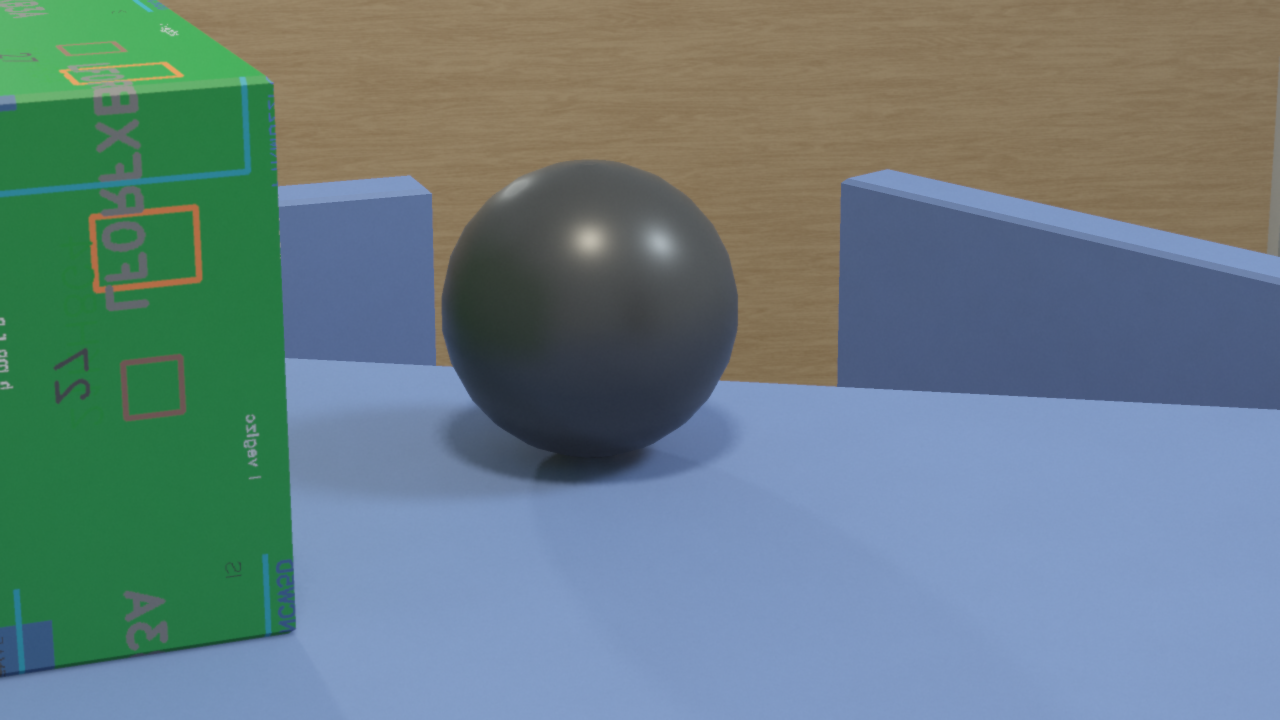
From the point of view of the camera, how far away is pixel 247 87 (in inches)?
12.73

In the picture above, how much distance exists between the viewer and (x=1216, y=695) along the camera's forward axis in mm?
326

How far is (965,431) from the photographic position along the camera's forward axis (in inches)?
16.50

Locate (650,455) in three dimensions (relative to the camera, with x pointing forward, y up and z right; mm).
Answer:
(409, -14, 2)

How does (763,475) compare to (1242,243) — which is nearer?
(763,475)

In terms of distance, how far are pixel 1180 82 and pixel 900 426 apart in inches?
167.54

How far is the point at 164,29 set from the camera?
13.89 inches

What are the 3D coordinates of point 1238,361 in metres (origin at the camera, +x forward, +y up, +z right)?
(0.511, 0.000, 0.109)

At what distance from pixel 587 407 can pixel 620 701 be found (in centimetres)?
7.2

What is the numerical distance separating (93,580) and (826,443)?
124 mm

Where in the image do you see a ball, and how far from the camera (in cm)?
(589,308), 38.4 cm

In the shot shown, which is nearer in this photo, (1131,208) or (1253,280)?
(1253,280)

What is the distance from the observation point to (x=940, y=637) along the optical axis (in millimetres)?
343

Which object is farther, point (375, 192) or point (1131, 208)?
point (1131, 208)

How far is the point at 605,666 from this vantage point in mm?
335

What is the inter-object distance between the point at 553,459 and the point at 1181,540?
0.300ft

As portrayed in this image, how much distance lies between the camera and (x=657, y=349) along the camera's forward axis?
38.7 centimetres

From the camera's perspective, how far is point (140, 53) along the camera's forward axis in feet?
1.107
